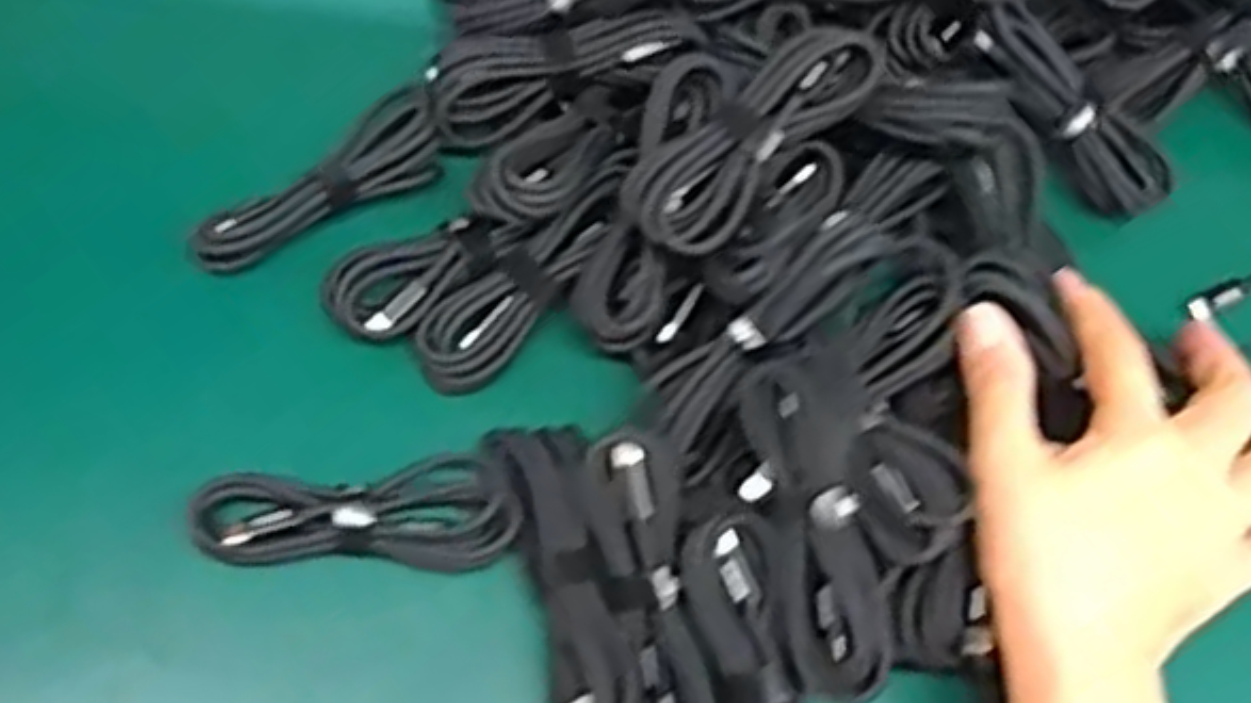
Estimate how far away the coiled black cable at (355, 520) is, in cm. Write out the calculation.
Opposite edges: (193, 541), (521, 508)
Real size ≈ 11.6 cm
Apparent size = √((521 − 193)² + (541 − 508)²) = 330 px
Focal length ≈ 1260 px
Depth = focal length × real size ÷ apparent size = 1260 × 11.6 ÷ 330 = 44.3 cm
